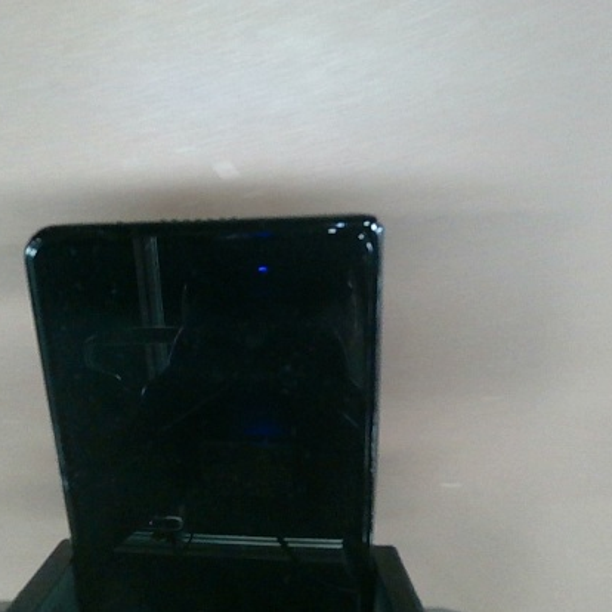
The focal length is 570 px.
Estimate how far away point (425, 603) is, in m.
0.230
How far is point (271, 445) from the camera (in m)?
0.125
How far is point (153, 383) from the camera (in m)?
0.122
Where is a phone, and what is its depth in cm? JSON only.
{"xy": [210, 348], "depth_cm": 11.8}
